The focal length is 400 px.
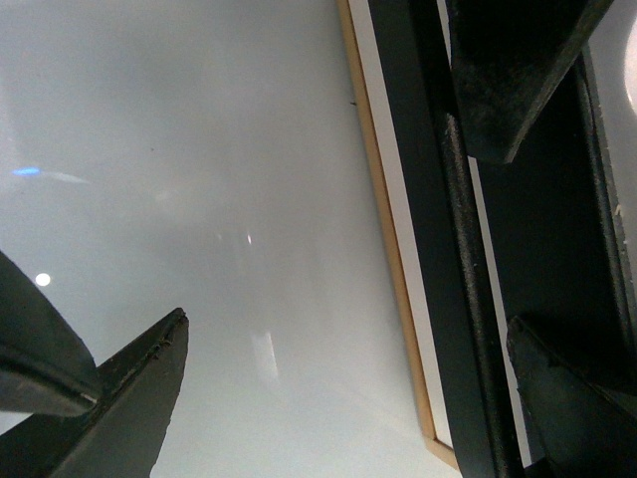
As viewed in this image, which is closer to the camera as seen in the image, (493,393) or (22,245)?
(493,393)

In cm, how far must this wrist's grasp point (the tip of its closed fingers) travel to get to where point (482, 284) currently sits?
3.5

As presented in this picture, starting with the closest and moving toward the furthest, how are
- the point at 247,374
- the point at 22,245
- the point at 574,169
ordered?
the point at 574,169 < the point at 22,245 < the point at 247,374

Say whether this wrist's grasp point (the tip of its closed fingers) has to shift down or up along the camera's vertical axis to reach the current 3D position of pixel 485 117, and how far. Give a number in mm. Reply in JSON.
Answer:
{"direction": "up", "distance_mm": 47}

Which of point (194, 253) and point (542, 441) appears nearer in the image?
point (542, 441)

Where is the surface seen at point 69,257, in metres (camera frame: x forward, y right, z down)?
(0.187, -0.119, 0.006)

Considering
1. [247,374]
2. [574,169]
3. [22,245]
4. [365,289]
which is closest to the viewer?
[574,169]

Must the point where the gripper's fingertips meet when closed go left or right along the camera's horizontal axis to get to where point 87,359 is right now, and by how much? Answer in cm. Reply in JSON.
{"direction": "left", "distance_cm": 4.7}

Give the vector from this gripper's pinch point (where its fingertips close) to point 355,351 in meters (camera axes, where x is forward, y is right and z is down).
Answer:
(0.148, 0.015, 0.045)

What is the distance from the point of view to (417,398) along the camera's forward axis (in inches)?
10.30

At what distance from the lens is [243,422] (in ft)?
0.713

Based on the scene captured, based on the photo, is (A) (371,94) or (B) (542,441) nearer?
(B) (542,441)

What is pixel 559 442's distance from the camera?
0.083 m

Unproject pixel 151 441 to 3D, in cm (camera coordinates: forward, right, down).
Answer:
(8.3, -3.5, 4.2)

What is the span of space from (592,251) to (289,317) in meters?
0.174

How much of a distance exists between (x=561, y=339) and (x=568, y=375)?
0.012 metres

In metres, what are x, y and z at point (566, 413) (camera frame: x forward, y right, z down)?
(0.081, 0.051, 0.035)

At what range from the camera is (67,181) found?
188 millimetres

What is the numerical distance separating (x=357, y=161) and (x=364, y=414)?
161mm

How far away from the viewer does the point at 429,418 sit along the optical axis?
0.832 ft

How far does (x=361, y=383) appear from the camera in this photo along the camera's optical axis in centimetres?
24.9

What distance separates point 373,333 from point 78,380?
0.210m

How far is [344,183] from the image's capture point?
25.1cm

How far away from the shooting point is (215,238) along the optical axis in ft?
0.708

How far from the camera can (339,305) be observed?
0.245 meters

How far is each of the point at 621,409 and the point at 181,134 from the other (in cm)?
20.9

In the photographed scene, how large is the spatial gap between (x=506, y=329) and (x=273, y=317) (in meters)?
0.147
